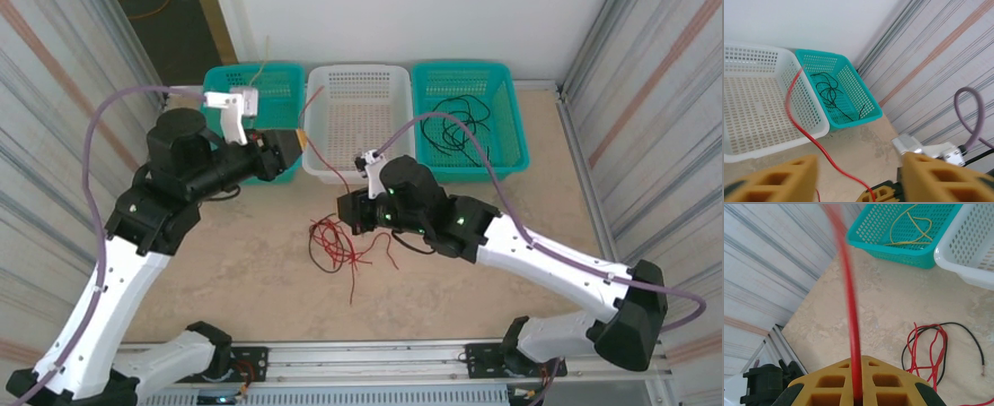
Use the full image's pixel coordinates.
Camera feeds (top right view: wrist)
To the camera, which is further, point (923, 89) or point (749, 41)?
point (923, 89)

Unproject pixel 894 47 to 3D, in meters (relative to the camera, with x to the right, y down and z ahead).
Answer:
(0.196, -0.275, 0.862)

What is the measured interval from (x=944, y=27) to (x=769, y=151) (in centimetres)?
78.3

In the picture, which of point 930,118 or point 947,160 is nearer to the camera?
point 947,160

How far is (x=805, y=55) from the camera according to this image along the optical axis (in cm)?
64.2

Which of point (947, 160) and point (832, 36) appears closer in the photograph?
point (947, 160)

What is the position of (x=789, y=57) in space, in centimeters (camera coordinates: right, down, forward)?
(-23.9, -14.8, 57.3)

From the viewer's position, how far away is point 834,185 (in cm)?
48.3

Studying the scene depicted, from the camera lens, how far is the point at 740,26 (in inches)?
21.20

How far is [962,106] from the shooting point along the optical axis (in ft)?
2.232

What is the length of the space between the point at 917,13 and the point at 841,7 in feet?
1.189

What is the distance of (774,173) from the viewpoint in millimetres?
72

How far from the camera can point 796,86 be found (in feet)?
1.805

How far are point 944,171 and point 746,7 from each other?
2.163ft

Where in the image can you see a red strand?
(787, 99)

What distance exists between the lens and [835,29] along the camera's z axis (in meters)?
0.747

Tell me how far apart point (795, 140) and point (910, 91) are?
61.9 centimetres

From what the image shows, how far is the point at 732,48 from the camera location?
18.42 inches
